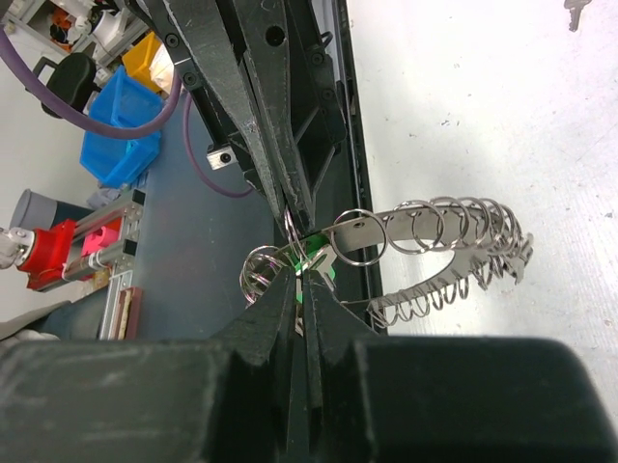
- Compare the depth of pixel (43, 202) and the green-headed key located at (319, 243). Which is farther?
A: pixel (43, 202)
B: the green-headed key located at (319, 243)
- A
- What depth would a depth sensor at the camera report for pixel (574, 129)?
A: 37 centimeters
B: 127 centimeters
C: 69 centimeters
- A
- what is distance of pixel (136, 204) to the camera
A: 83 centimeters
B: 367 centimeters
C: 175 centimeters
- A
- farther from camera: pixel (463, 61) than pixel (266, 68)?
A: Yes
B: No
- A
- Pick the nearer of pixel (145, 222) and pixel (365, 231).
A: pixel (145, 222)
B: pixel (365, 231)
- B
